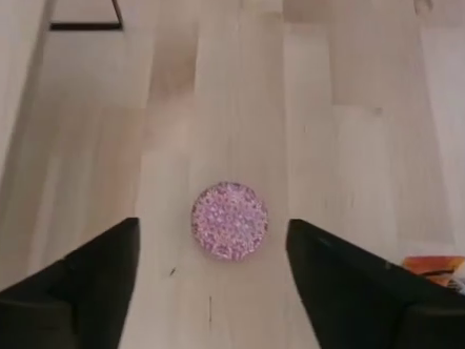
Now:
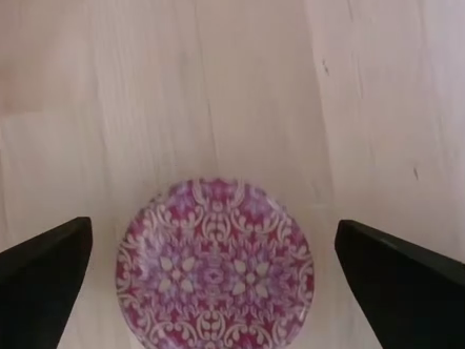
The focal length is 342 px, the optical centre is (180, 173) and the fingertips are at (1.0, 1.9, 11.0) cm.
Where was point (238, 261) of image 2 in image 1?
[239, 214]
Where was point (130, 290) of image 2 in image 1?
[197, 216]
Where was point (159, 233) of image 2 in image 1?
[212, 198]
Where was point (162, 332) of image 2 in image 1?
[206, 234]
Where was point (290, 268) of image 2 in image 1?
[259, 219]
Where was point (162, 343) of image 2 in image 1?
[205, 238]
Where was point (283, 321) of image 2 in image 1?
[253, 238]
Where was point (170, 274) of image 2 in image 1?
[213, 213]
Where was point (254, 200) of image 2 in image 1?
[249, 193]
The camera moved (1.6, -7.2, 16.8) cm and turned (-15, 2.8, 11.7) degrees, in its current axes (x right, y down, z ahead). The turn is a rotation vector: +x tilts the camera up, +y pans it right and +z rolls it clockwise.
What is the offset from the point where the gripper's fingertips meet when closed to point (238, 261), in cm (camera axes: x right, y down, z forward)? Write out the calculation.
Match in image 1: (239, 214)
Lens distortion: small
With the camera's turn undone = (239, 214) rotated by (15, -2.8, -11.7) degrees = (220, 113)
Parallax in y = 113 - 261 = -148 px
Pixels from centre = 113 - 173 = -60 px
Depth = (focal length * move down - pixels from centre * move ahead) / parallax = (342 * (-7.2) - (-60) * 16.8) / (-148) = (-2462.4 - (-1008)) / (-148) = -1454.4 / (-148) = 9.8 cm
Right of the camera = (x - centre x) * depth / focal length = (238 - 180) * 9.8 / 342 = 1.7 cm
Down from the camera = (y - centre y) * depth / focal length = (261 - 173) * 9.8 / 342 = 2.5 cm
From the fingertips = (right, down, depth) - fingertips = (1.7, 2.5, 9.8) - (1.0, 1.9, 11.0) = (0.7, 0.6, -1.2) cm
Would closing now pinch that exact spot? yes
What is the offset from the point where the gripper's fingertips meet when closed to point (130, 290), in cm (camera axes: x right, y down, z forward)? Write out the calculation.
Match in image 1: (197, 216)
Lens distortion: small
With the camera's turn undone = (197, 216) rotated by (15, -2.8, -11.7) degrees = (180, 124)
Parallax in y = 124 - 290 = -166 px
Pixels from centre = 124 - 173 = -49 px
Depth = (focal length * move down - pixels from centre * move ahead) / parallax = (342 * (-7.2) - (-49) * 16.8) / (-166) = (-2462.4 - (-823.2)) / (-166) = -1639.2 / (-166) = 9.9 cm
Right of the camera = (x - centre x) * depth / focal length = (130 - 180) * 9.9 / 342 = -1.4 cm
Down from the camera = (y - centre y) * depth / focal length = (290 - 173) * 9.9 / 342 = 3.4 cm
From the fingertips = (right, down, depth) - fingertips = (-1.4, 3.4, 9.9) - (1.0, 1.9, 11.0) = (-2.4, 1.5, -1.1) cm
Would closing now pinch that exact spot? maybe
